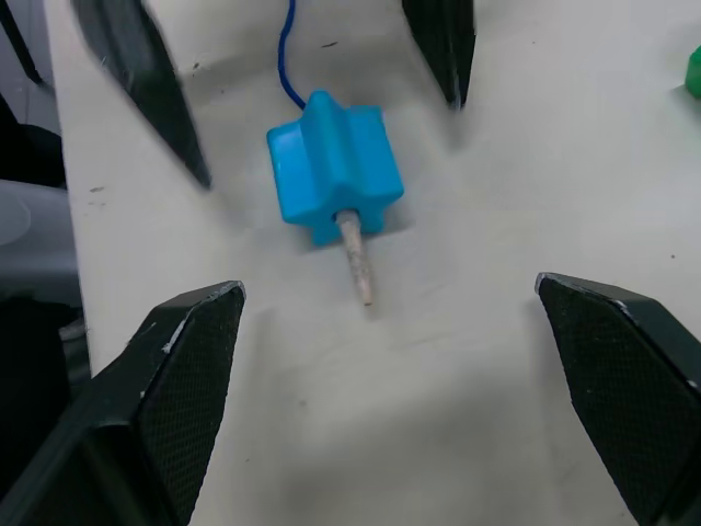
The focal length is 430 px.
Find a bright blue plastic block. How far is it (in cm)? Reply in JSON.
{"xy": [334, 164], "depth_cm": 11.3}
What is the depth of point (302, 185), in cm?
12.0
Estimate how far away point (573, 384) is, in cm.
8.7
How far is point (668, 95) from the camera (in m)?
0.143
